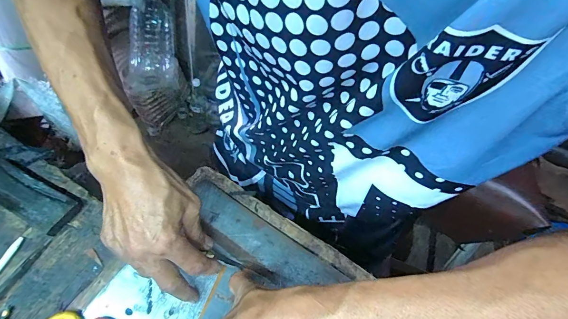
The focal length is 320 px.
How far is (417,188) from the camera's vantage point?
0.879 ft

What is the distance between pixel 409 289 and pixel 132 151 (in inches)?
9.32

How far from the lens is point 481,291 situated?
18.5cm

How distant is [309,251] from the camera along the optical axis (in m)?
0.369

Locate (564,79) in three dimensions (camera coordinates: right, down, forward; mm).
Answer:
(135, -39, 167)

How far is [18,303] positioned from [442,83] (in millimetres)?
466

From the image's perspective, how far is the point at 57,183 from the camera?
0.437 meters

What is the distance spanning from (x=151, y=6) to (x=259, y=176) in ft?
4.452

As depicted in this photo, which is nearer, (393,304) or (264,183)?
(393,304)

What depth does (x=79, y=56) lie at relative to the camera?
0.280 m

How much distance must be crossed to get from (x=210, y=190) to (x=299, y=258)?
136 mm

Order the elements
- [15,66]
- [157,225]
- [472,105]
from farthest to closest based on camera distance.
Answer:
1. [15,66]
2. [157,225]
3. [472,105]

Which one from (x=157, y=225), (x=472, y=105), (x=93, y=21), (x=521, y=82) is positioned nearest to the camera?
(x=521, y=82)

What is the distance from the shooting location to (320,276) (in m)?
0.353

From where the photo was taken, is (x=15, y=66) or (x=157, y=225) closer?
(x=157, y=225)

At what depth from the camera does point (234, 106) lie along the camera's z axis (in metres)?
0.423

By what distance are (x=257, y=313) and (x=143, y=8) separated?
1.585 metres

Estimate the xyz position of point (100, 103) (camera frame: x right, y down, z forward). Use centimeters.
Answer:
(-15.9, -4.8, 27.0)

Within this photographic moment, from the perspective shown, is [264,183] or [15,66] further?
[15,66]

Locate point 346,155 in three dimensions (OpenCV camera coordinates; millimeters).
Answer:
(51, -3, 271)

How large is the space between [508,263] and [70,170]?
72.8 cm

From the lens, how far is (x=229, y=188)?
40.5 centimetres

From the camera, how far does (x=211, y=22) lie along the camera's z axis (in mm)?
263
